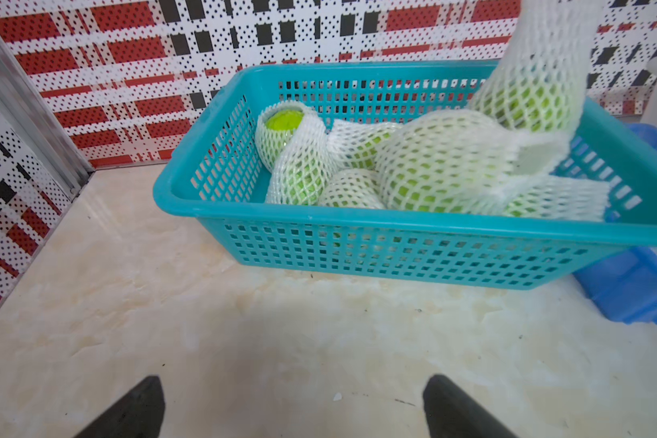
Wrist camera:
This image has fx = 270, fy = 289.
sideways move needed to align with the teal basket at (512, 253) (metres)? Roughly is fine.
right by 0.15
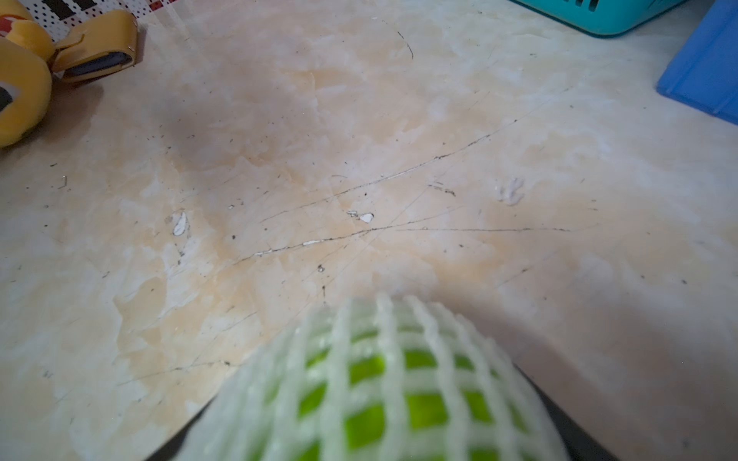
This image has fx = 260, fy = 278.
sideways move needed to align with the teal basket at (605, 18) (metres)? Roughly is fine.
right by 0.16
